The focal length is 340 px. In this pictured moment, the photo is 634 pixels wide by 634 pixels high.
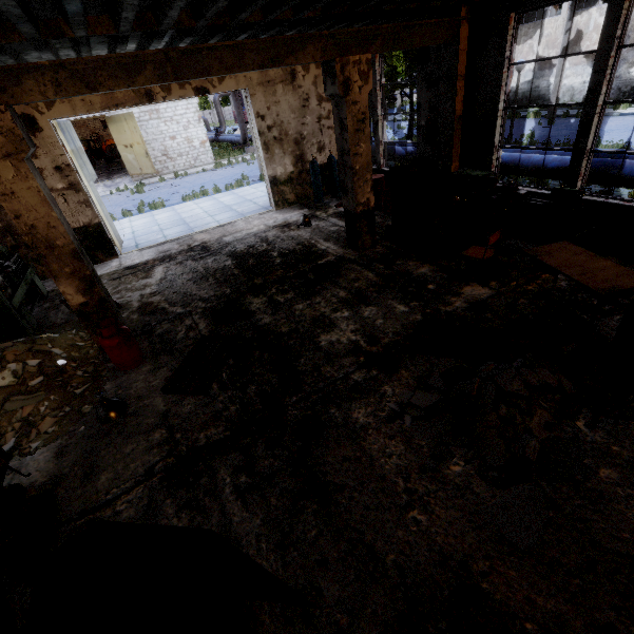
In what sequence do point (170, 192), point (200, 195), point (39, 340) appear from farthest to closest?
point (170, 192) → point (200, 195) → point (39, 340)

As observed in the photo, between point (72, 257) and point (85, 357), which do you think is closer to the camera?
point (72, 257)

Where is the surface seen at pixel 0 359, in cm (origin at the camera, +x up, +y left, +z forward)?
(-70, 524, 572)

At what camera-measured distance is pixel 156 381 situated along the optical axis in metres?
5.56

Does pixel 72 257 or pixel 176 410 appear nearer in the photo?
pixel 176 410

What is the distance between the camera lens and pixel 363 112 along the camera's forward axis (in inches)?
276

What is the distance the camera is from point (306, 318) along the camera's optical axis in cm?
642

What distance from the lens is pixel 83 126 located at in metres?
63.5

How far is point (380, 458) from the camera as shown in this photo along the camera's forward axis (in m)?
3.78

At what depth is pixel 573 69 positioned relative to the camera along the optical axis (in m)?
22.9

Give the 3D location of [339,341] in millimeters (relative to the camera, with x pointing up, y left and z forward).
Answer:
(-409, -379, 5664)

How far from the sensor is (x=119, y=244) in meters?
11.8

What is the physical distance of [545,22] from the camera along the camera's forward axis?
23.3 metres

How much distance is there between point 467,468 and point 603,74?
690cm

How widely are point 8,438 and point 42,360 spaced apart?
4.69ft

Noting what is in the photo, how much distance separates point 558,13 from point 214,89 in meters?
53.5

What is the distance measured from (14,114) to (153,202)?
1244 cm

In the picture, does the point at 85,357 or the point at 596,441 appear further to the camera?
the point at 85,357

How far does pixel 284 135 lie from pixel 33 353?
9947 mm

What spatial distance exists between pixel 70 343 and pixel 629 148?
18.8 metres

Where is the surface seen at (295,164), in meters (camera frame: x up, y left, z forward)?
(5.64, 0.76, 12.55)

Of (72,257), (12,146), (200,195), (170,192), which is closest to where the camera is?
(12,146)

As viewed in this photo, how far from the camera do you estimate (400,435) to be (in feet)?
13.1
